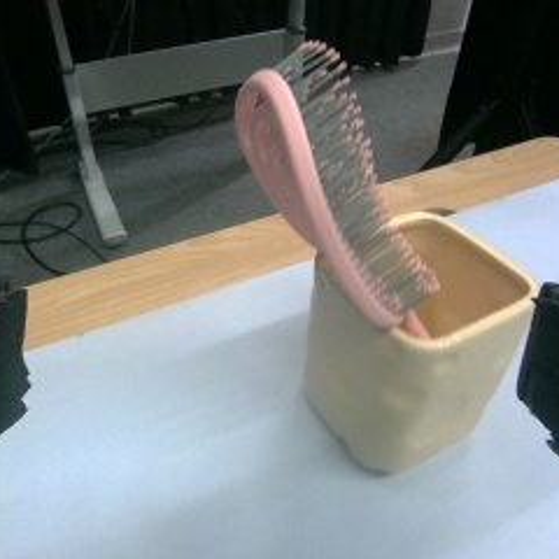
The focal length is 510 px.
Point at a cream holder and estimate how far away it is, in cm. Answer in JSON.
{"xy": [399, 390], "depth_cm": 22.5}
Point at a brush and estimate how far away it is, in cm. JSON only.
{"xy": [303, 140], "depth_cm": 15.6}
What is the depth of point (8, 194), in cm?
170.6
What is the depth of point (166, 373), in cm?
33.7
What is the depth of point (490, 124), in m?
1.364
